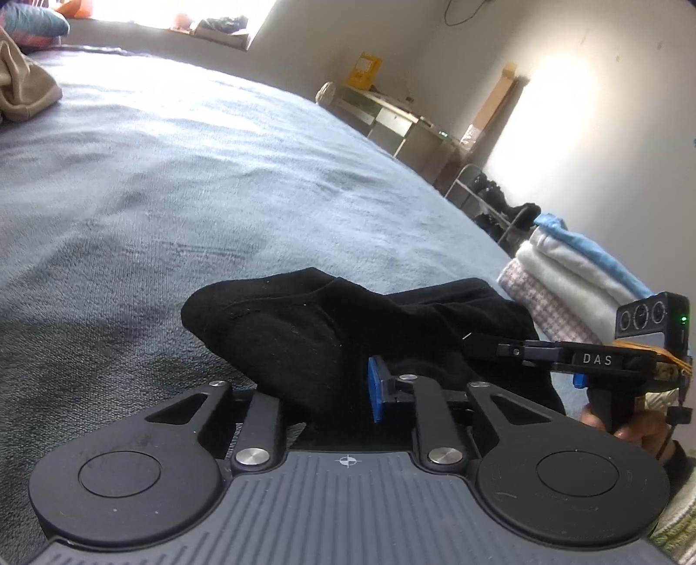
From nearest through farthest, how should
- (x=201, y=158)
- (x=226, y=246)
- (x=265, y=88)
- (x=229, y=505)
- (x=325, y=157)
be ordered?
(x=229, y=505) → (x=226, y=246) → (x=201, y=158) → (x=325, y=157) → (x=265, y=88)

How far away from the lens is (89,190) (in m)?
0.189

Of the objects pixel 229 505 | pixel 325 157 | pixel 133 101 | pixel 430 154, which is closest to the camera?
pixel 229 505

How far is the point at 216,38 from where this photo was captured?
144.7cm

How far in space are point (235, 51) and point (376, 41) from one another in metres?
0.972

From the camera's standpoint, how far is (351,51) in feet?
5.899

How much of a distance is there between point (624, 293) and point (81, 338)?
512 millimetres

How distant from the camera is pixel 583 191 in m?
1.329

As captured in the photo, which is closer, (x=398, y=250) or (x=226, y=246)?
(x=226, y=246)

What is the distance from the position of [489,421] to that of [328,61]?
2306 millimetres

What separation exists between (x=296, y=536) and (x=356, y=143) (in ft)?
3.024

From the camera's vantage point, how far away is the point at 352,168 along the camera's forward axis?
57.0 cm

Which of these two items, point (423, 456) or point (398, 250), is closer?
point (423, 456)

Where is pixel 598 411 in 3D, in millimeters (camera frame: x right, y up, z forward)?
(177, -89, 169)

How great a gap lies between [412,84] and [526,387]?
98.29 inches

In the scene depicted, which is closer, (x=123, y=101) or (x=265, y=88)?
(x=123, y=101)

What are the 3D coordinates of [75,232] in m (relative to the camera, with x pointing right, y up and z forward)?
(-0.176, 0.035, 0.152)

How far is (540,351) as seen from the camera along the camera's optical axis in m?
0.177

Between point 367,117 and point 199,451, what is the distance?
2.054 meters

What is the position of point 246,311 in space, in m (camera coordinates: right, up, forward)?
(-0.043, -0.011, 0.132)

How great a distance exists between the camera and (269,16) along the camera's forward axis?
1.425 m

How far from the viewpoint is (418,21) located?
1.780m

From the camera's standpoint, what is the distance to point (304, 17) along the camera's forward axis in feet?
4.950
